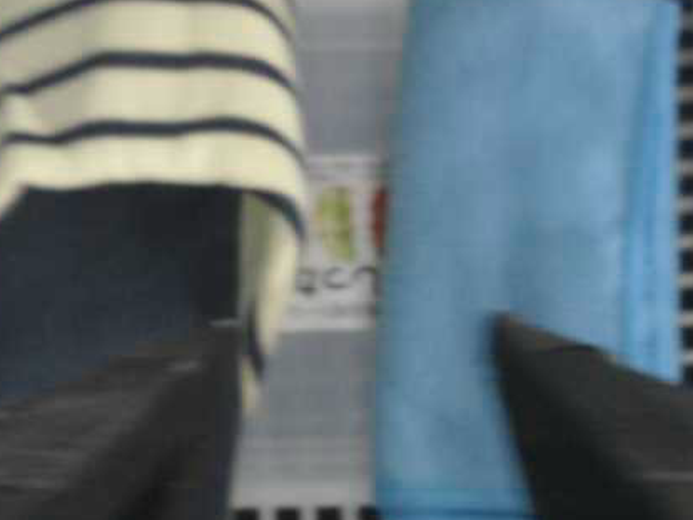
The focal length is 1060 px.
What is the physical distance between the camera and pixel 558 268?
0.277 meters

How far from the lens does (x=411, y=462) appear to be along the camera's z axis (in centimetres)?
28.0

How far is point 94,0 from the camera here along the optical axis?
11.98 inches

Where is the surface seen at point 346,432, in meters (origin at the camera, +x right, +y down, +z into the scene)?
(0.000, 0.053, 0.328)

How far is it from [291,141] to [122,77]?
1.94 inches

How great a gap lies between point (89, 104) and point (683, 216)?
0.723 ft

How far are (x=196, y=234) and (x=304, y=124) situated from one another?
5.0cm

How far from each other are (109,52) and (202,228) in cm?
6.1

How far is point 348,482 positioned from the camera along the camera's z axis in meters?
0.329

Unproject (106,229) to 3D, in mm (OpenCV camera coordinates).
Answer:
(-74, -9, 330)

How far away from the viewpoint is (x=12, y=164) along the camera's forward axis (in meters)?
0.291

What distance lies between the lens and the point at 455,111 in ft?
0.941

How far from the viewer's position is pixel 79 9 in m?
0.304

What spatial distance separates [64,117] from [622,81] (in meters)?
0.150

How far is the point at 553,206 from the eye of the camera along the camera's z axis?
28.0cm

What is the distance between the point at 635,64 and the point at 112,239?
16.3 cm

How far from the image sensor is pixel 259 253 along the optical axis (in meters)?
0.316

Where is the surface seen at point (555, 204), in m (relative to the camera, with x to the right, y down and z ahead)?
(0.055, -0.015, 0.279)
